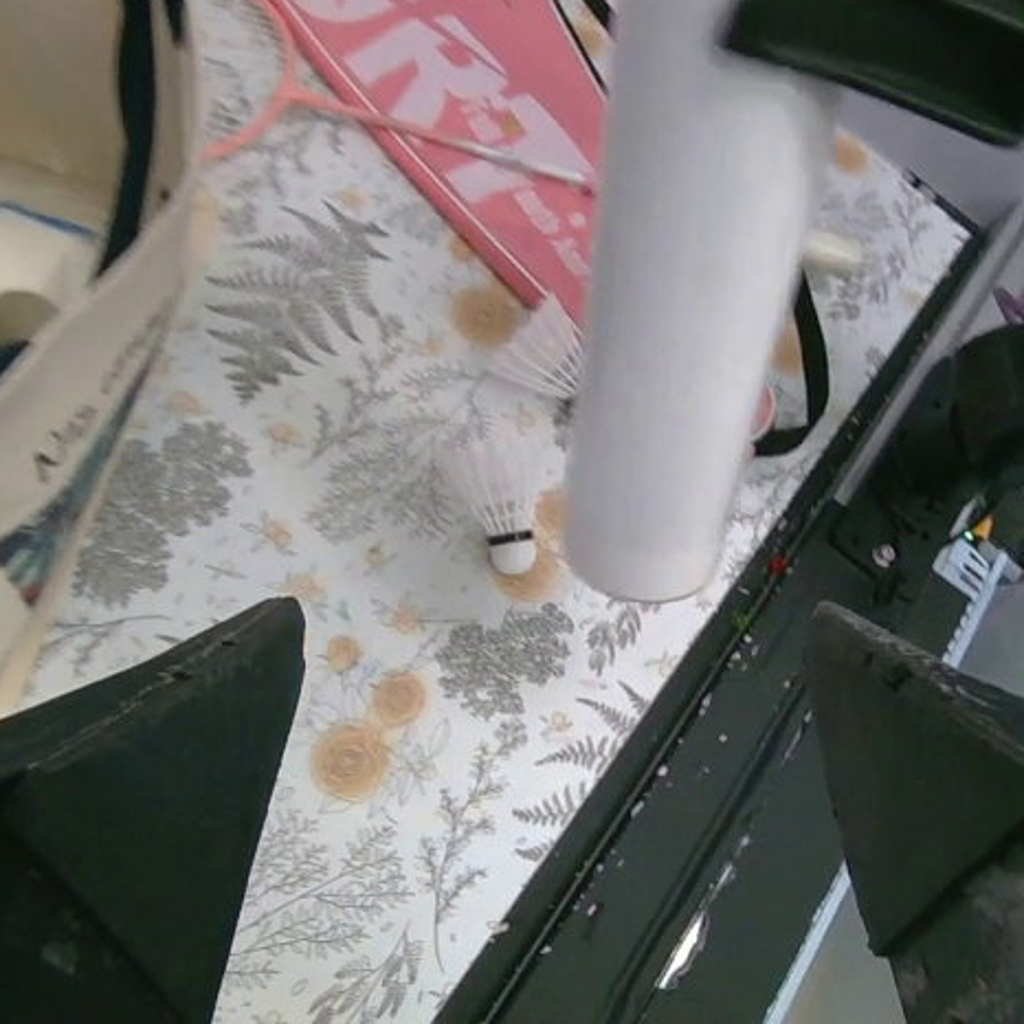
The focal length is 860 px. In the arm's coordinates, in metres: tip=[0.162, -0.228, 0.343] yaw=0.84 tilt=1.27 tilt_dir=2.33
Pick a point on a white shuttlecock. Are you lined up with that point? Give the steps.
White shuttlecock: at (491, 473)
Where the gripper would land if lowered vertically: (387, 778)
Error right in the picture: about 0.047 m
Error up in the picture: about 0.180 m
Picture right, in the arm's axes = (cos(yaw), sin(yaw)) = (cos(0.84), sin(0.84)) = (0.667, 0.745)
Picture up, in the arm's axes = (-sin(yaw), cos(yaw)) = (-0.745, 0.667)
Move = error right * picture right + error up * picture up = 0.047 * (0.667, 0.745) + 0.180 * (-0.745, 0.667) = (-0.103, 0.155) m
Target = tip + move = (0.162, -0.228) + (-0.103, 0.155) = (0.059, -0.073) m
Length of the move = sqrt((-0.103)^2 + 0.155^2) = 0.186 m
Lined up (within 0.02 m)? 0.186 >= 0.02, so no
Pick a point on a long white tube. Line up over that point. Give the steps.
Long white tube: at (719, 139)
Where the gripper would land if lowered vertically: (387, 778)
Error right in the picture: about 0.045 m
Error up in the picture: about 0.130 m
Picture right, in the arm's axes = (cos(yaw), sin(yaw)) = (cos(0.84), sin(0.84)) = (0.667, 0.745)
Picture up, in the arm's axes = (-sin(yaw), cos(yaw)) = (-0.745, 0.667)
Move = error right * picture right + error up * picture up = 0.045 * (0.667, 0.745) + 0.130 * (-0.745, 0.667) = (-0.067, 0.120) m
Target = tip + move = (0.162, -0.228) + (-0.067, 0.120) = (0.095, -0.108) m
Length of the move = sqrt((-0.067)^2 + 0.120^2) = 0.137 m
Already lined up (within 0.02 m)? 0.137 >= 0.02, so no
